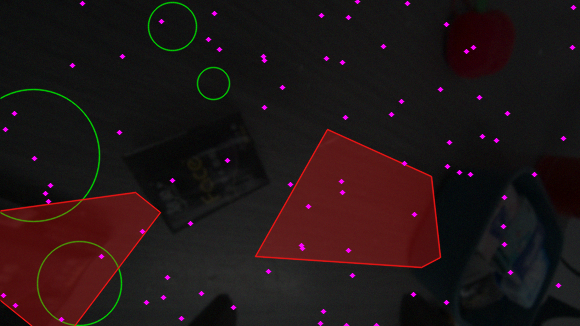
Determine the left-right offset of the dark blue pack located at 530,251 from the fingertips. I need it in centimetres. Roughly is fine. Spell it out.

twenty-six centimetres right

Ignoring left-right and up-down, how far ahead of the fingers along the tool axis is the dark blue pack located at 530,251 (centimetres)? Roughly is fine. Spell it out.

fourteen centimetres

